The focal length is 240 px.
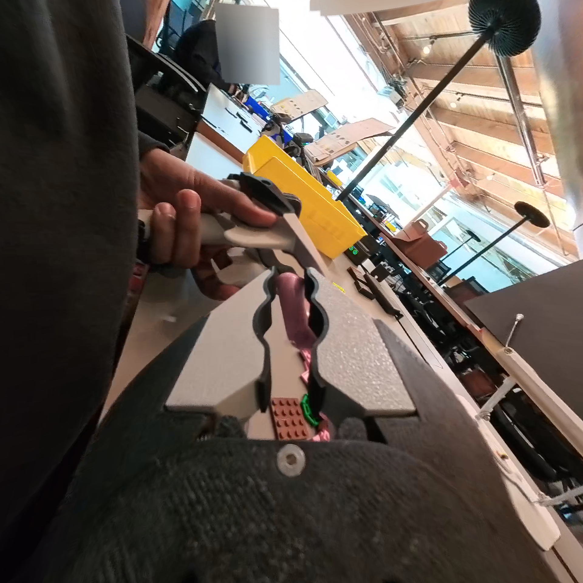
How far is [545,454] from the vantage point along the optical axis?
5.283 feet

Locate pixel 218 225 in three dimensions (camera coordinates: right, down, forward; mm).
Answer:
(-58, -52, 194)

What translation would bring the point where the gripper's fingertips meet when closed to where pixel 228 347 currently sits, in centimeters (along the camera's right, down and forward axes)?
(-2.1, 3.3, -7.2)

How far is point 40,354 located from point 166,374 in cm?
6.7

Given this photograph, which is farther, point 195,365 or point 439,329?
point 439,329

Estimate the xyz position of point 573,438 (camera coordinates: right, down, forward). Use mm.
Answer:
(369, 192, 320)

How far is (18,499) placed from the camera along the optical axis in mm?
88

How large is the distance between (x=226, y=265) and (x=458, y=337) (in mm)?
2192

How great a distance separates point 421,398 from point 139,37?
1583mm

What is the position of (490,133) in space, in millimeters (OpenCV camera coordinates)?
(3792, -3012, 4653)

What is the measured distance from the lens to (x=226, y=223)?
191mm

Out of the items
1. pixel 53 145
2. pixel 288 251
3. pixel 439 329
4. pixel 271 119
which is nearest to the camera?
pixel 53 145

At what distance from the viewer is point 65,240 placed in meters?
0.109

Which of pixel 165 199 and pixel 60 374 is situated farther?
pixel 165 199

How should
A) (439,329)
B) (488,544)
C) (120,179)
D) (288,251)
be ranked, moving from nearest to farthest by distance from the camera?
(488,544) → (120,179) → (288,251) → (439,329)

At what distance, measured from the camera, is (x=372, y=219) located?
101.61 inches

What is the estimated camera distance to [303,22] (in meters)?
4.737

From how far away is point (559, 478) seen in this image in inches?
59.49

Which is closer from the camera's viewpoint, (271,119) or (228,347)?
(228,347)

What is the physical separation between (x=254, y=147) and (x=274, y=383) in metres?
0.585

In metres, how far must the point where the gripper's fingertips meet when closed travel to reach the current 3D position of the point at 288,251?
0.028

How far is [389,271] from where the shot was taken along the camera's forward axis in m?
0.814

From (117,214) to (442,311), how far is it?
2.150 m

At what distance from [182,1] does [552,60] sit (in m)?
4.906

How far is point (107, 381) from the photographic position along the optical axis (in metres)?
0.127

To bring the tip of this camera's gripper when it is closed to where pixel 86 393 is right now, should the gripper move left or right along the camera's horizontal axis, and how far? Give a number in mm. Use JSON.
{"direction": "left", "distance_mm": 95}

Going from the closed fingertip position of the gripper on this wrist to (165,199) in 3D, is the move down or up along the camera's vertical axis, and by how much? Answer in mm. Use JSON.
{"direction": "up", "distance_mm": 58}
